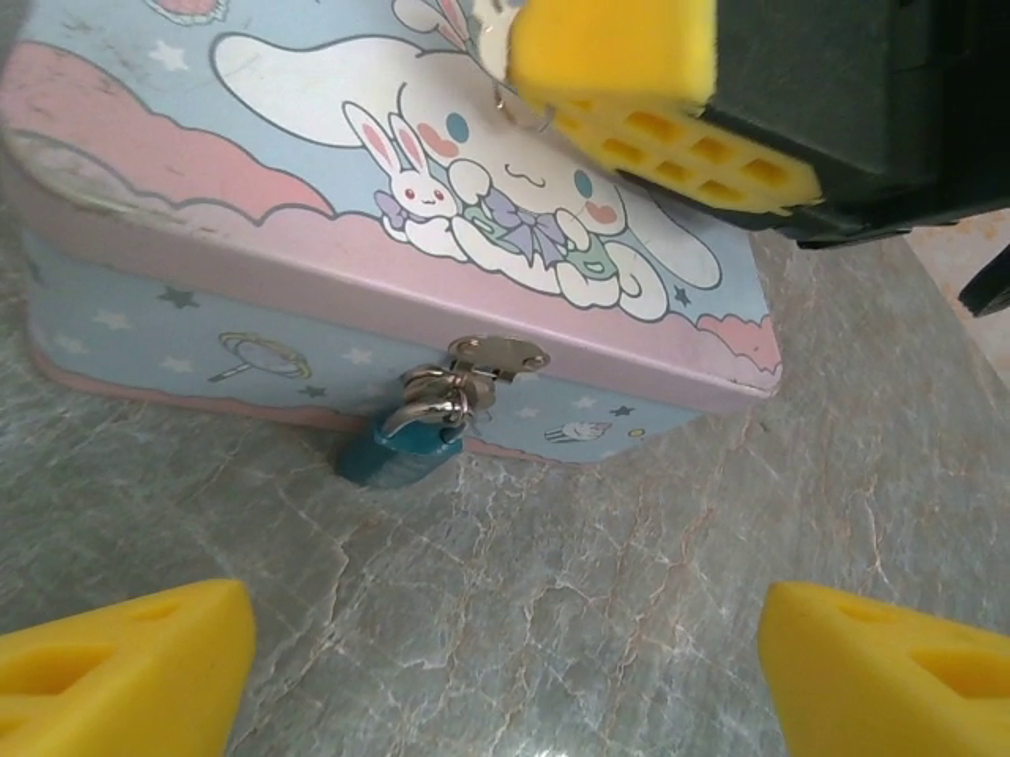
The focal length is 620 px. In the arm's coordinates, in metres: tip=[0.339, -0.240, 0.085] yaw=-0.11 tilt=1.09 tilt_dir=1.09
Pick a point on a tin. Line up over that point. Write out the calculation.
Tin: pixel (190, 221)
Spot straight below the gripper: (331, 654)
Error right in the image ≈ -0.057 m
Error up in the image ≈ 0.048 m
Image right, in the arm's axes = (cos(yaw), sin(yaw)) = (cos(-0.11), sin(-0.11)) = (0.994, -0.110)
Image up, in the arm's axes = (-sin(yaw), cos(yaw)) = (0.110, 0.994)
Move = error right · image right + error up · image up = -0.057 · (0.994, -0.110) + 0.048 · (0.110, 0.994) = (-0.051, 0.054) m
Goal = tip + move = (0.339, -0.240) + (-0.051, 0.054) = (0.288, -0.186) m
Length of the move = √((-0.051)² + 0.054²) = 0.074 m
Already lined up (within 0.02 m)? 0.074 ≥ 0.02, so no
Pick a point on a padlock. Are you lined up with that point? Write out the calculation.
Padlock: pixel (395, 454)
Spot straight below the gripper: (331, 654)
Error right in the image ≈ 0.000 m
Error up in the image ≈ 0.042 m
Image right, in the arm's axes = (cos(yaw), sin(yaw)) = (cos(-0.11), sin(-0.11)) = (0.994, -0.110)
Image up, in the arm's axes = (-sin(yaw), cos(yaw)) = (0.110, 0.994)
Move = error right · image right + error up · image up = 0.000 · (0.994, -0.110) + 0.042 · (0.110, 0.994) = (0.005, 0.042) m
Goal = tip + move = (0.339, -0.240) + (0.005, 0.042) = (0.344, -0.198) m
Length of the move = √(0.005² + 0.042²) = 0.042 m
Lined up (within 0.02 m)? 0.042 ≥ 0.02, so no
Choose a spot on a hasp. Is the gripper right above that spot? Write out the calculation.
Hasp: pixel (482, 360)
Spot straight below the gripper: (331, 654)
Error right in the image ≈ 0.002 m
Error up in the image ≈ 0.052 m
Image right, in the arm's axes = (cos(yaw), sin(yaw)) = (cos(-0.11), sin(-0.11)) = (0.994, -0.110)
Image up, in the arm's axes = (-sin(yaw), cos(yaw)) = (0.110, 0.994)
Move = error right · image right + error up · image up = 0.002 · (0.994, -0.110) + 0.052 · (0.110, 0.994) = (0.008, 0.051) m
Goal = tip + move = (0.339, -0.240) + (0.008, 0.051) = (0.347, -0.189) m
Length of the move = √(0.008² + 0.051²) = 0.052 m
Lined up (within 0.02 m)? 0.052 ≥ 0.02, so no
